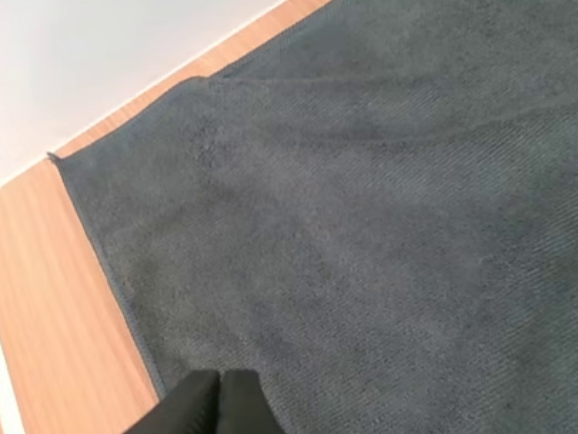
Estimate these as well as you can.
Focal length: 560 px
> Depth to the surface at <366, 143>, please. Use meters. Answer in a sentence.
The surface at <366, 143> sits 0.314 meters from the camera.
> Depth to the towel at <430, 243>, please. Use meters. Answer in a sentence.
The towel at <430, 243> sits 0.273 meters from the camera.
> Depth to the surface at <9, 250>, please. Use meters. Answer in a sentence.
The surface at <9, 250> sits 0.353 meters from the camera.
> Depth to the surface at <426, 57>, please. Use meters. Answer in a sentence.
The surface at <426, 57> sits 0.337 meters from the camera.
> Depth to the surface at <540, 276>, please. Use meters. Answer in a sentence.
The surface at <540, 276> sits 0.251 meters from the camera.
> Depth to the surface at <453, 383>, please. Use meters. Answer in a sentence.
The surface at <453, 383> sits 0.237 meters from the camera.
